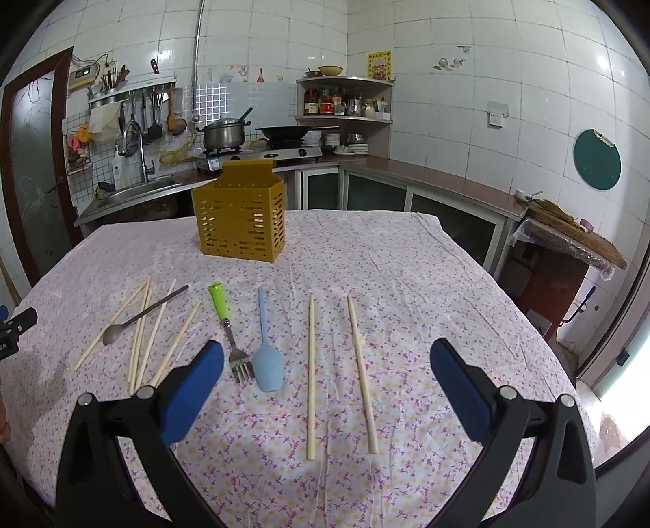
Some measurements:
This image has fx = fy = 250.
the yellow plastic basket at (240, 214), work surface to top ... 15 centimeters
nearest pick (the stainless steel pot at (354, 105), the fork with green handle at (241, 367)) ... the fork with green handle
